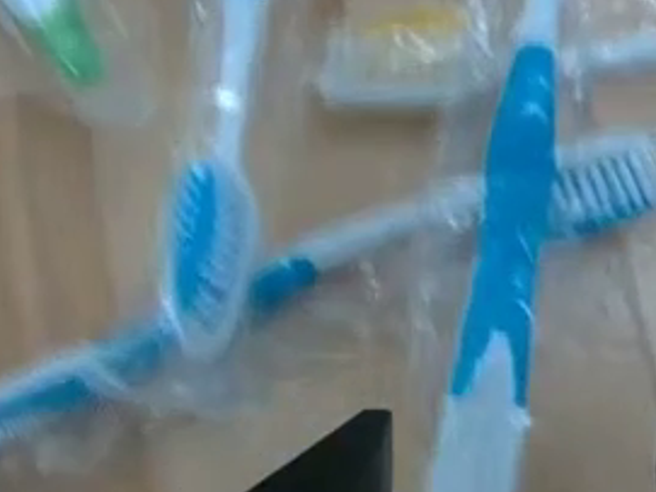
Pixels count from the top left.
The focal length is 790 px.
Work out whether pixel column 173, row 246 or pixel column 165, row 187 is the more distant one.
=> Pixel column 165, row 187.
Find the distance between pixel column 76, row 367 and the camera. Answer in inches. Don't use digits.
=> Six inches.
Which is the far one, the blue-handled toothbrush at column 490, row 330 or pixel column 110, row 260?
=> Pixel column 110, row 260.
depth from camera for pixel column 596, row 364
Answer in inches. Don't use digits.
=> Five inches.
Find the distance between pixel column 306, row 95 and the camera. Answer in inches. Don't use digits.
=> Six inches.
